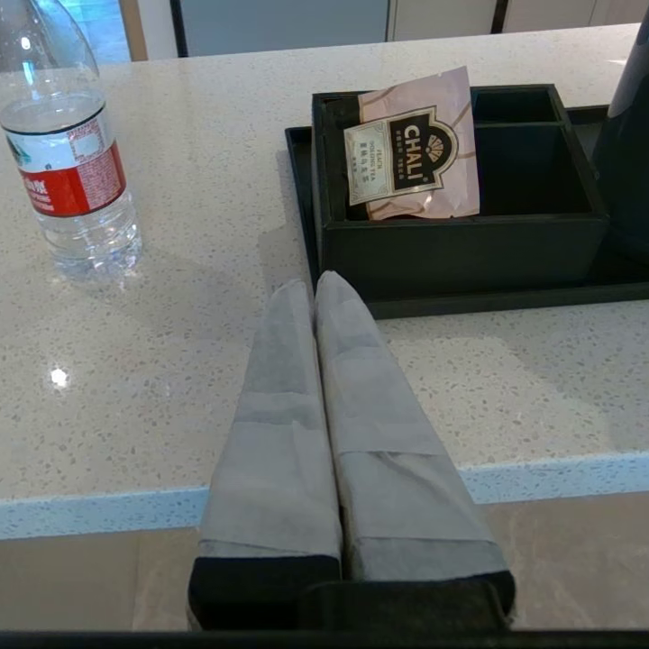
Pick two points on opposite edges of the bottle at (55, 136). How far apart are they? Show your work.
True size ≈ 5.9 cm
Opposite edges: (10, 151), (108, 121)
Size in the image = √((108 − 10)² + (151 − 121)²) = 102 px
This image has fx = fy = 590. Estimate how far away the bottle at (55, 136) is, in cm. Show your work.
Depth = focal length × true size ÷ size in the image = 590 × 5.9 ÷ 102 = 34.1 cm
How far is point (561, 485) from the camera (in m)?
0.308
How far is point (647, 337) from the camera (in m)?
0.348
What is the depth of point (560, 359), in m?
0.341
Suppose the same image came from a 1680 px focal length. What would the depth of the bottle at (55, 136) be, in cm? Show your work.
Depth = focal length × true size ÷ size in the image = 1680 × 5.9 ÷ 102 = 97.2 cm
